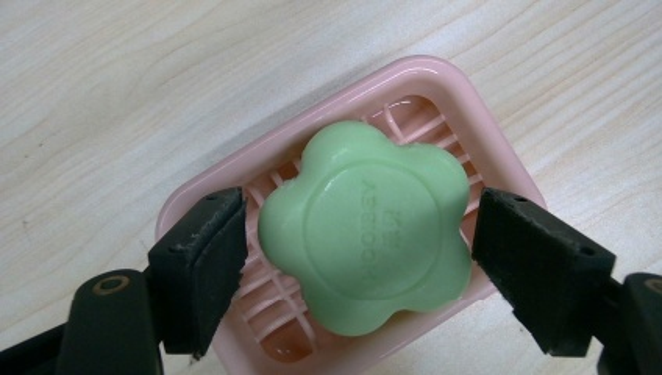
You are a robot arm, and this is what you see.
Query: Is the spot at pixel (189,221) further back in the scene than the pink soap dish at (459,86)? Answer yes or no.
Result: no
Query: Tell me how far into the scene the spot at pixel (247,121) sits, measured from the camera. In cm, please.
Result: Depth: 14.7 cm.
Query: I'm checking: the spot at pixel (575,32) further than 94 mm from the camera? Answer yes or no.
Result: yes
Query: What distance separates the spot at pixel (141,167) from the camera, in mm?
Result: The camera is 146 mm from the spot at pixel (141,167).
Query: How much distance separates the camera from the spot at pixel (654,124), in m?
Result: Looks like 0.147 m.
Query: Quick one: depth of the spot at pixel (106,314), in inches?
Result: Looks like 2.2 in.
